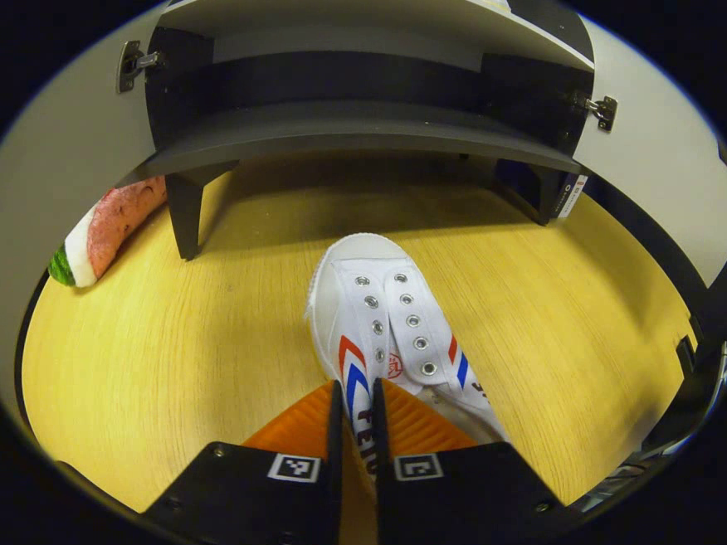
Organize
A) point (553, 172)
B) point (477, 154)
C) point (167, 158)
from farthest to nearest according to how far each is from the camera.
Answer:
point (553, 172) → point (477, 154) → point (167, 158)

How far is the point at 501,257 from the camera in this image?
0.845 feet

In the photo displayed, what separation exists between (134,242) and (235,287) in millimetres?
176

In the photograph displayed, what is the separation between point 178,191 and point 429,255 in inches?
9.20

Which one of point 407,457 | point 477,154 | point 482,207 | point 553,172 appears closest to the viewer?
point 407,457

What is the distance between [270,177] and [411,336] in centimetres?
31.4

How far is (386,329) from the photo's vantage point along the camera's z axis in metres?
0.15

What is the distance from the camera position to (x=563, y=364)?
17.0 centimetres

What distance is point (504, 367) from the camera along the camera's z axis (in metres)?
0.17

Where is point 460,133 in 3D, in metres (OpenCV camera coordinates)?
(0.086, -0.140, 0.193)

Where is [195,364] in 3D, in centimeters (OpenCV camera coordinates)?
(-12.0, 7.5, 15.1)

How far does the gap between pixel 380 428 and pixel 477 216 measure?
29.8 centimetres

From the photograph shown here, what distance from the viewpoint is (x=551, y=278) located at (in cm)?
24.2

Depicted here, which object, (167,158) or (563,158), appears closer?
(167,158)

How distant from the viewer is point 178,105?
14.3cm

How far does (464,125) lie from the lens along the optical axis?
22.6 centimetres

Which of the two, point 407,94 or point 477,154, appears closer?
point 477,154

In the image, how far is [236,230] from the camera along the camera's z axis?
25.2cm

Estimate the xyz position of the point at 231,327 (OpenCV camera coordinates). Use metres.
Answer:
(-0.098, 0.046, 0.176)

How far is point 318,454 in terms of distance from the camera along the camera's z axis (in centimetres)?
7.4

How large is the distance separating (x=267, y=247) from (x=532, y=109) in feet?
1.34

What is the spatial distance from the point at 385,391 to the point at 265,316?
0.11 m

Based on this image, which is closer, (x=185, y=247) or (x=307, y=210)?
(x=185, y=247)
